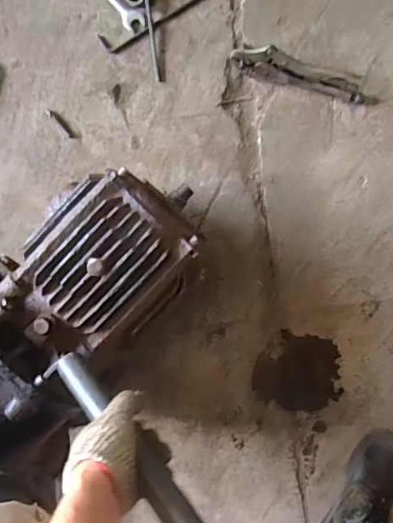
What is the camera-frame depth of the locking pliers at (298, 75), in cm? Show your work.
Opposite edges: (230, 56), (366, 96)
Actual size across the view ≈ 22.7 cm
Size in the image = √((366 − 230)² + (96 − 56)²) = 142 px
Focal length ≈ 480 px
Depth = focal length × actual size / size in the image = 480 × 22.7 / 142 = 76.7 cm
